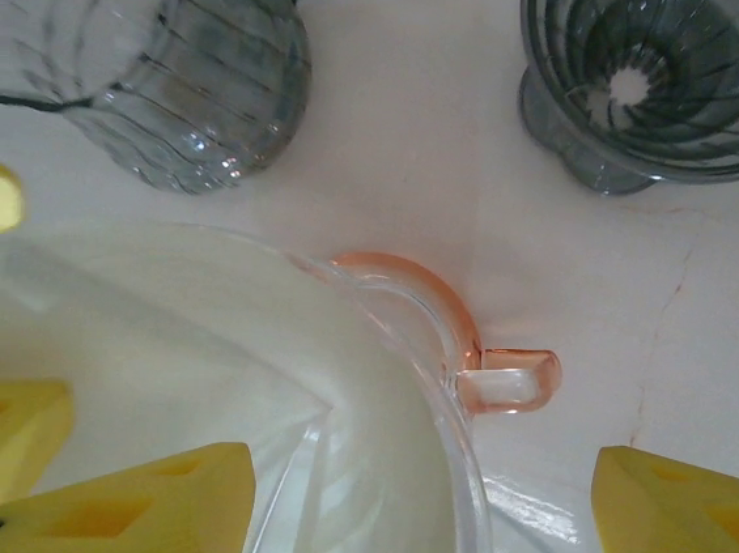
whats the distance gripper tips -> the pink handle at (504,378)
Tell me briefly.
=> The pink handle at (504,378) is located 8.3 centimetres from the end effector's fingertips.
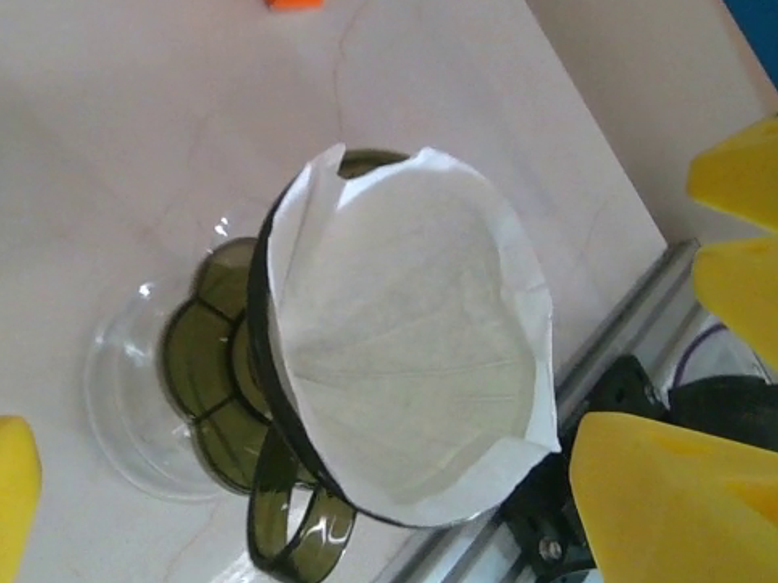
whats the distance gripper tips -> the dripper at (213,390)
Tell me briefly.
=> The dripper at (213,390) is located 13.1 centimetres from the end effector's fingertips.
